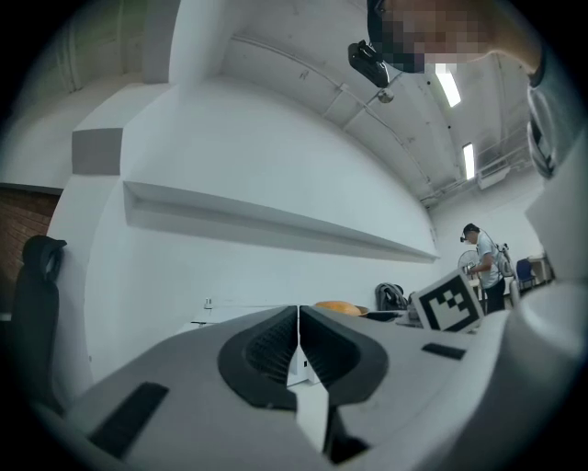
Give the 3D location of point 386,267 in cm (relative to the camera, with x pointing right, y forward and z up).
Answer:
(96.6, 129.9, -34.2)

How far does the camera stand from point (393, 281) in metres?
1.305

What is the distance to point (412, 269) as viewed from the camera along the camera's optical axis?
65.54 inches

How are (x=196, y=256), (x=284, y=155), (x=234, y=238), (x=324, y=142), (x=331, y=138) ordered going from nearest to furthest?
(x=196, y=256) < (x=234, y=238) < (x=284, y=155) < (x=324, y=142) < (x=331, y=138)

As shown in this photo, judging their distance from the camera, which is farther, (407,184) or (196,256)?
(407,184)

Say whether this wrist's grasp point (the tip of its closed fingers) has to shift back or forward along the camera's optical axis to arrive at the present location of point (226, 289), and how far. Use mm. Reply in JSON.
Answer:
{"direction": "forward", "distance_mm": 480}

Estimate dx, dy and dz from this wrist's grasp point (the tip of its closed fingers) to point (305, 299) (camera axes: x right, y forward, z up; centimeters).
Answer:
(5.1, 65.6, -32.4)

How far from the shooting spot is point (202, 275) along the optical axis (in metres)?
0.558

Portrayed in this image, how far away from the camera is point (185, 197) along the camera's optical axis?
532 mm

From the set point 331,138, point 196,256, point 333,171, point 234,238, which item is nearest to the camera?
point 196,256

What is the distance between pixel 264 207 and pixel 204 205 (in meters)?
0.306

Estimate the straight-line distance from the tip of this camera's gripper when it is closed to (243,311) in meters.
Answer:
0.558

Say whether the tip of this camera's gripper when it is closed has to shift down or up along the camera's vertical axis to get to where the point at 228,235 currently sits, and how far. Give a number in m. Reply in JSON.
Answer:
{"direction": "up", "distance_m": 0.049}

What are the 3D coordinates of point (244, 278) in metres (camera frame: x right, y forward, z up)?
(-0.251, 0.650, -0.215)

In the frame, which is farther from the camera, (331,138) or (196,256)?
(331,138)

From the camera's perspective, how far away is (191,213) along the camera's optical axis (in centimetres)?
61.1

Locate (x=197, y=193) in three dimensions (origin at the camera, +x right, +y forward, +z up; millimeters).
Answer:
(-429, 518, 181)

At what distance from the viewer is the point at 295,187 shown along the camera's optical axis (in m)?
0.787

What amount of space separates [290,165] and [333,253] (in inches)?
26.54

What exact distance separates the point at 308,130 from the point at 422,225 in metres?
2.808

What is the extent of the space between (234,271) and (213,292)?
0.138 metres

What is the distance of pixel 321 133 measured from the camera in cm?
123.7

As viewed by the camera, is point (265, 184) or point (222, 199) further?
point (265, 184)

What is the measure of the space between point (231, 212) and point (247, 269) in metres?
0.315

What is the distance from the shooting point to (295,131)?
1.026m

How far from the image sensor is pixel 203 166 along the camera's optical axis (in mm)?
554

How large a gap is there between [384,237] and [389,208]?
0.546 metres
